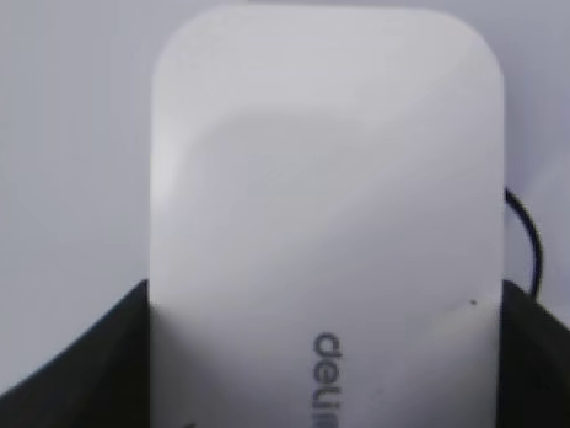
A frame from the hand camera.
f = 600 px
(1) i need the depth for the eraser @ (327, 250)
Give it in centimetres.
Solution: Around 10 centimetres.
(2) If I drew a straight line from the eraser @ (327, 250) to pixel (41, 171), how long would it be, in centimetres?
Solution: It's about 7 centimetres.
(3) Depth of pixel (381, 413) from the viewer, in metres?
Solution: 0.11 metres.
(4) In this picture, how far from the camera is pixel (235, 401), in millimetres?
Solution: Maybe 108 millimetres.
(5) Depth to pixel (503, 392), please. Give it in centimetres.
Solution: 10 centimetres or so.
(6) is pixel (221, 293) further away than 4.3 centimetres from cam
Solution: yes
